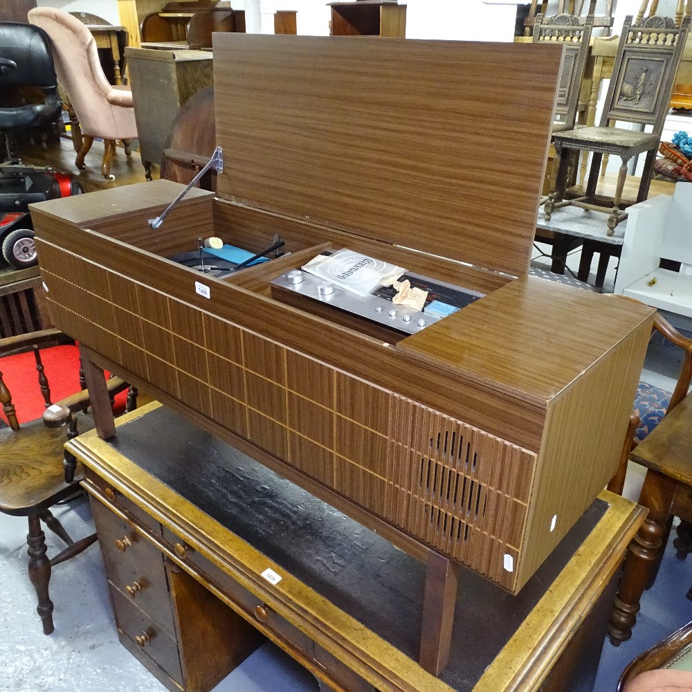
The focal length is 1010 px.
Question: Taking depth into account, what's the distance between the wood-grain lid at [391, 138] and the wooden tapered leg at [642, 555], in feet?
Answer: 4.9 feet

Question: Taking depth into account, what's the distance between the slotted speaker vent at [457, 486] and the radiogram cabinet at [326, 378], in feet?
Answer: 1.0 feet

Question: Taking depth into account, what's the distance between the control panel at [382, 300] and point [470, 378], in feet?
Answer: 1.6 feet

Question: Taking depth into account, what's the distance between point [290, 242] and point [405, 356], in feet?
Answer: 2.6 feet

Question: In this picture, how far from the camera is the radiogram cabinet, in feet?
Answer: 6.0 feet

Question: Find the depth of the control panel at [382, 300]. Answer in feet.
Answer: 6.9 feet

Question: How far away from the viewer does the slotted speaker vent sit, in feet?
Answer: 5.7 feet

Question: Hey, which is nearer the camera, point [290, 242] or the wooden tapered leg at [642, 555]?
Answer: point [290, 242]

